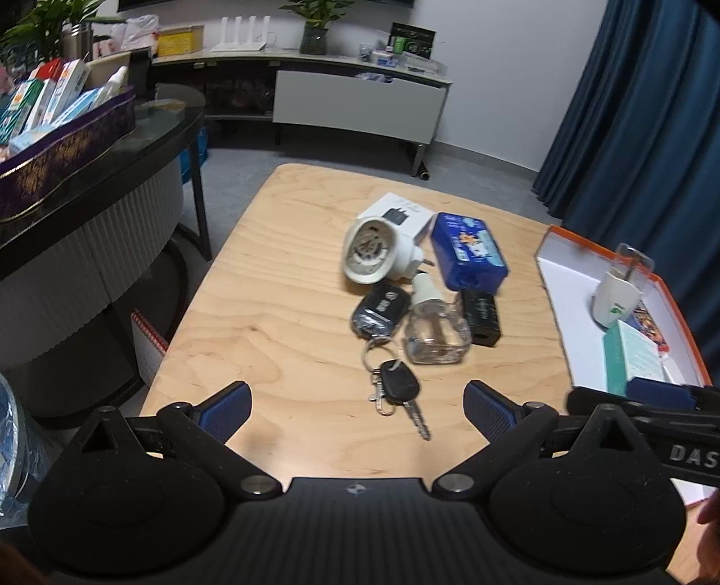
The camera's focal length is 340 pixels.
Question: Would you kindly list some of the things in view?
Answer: I can see keys, a clear glass bottle, a blue box, a white box, a wooden table, a tray with an orange rim, a plant and a curtain.

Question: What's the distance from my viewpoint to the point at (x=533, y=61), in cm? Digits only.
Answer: 110

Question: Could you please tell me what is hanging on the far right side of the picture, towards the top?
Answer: It is a dark blue curtain.

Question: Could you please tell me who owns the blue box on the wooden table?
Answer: I'm sorry, but I can't tell who owns it from the photo.

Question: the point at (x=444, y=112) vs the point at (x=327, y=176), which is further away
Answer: point at (x=444, y=112)

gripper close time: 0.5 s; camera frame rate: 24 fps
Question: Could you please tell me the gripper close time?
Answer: It is 0.5 s.

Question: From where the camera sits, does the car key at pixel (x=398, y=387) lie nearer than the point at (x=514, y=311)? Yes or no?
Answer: Yes.

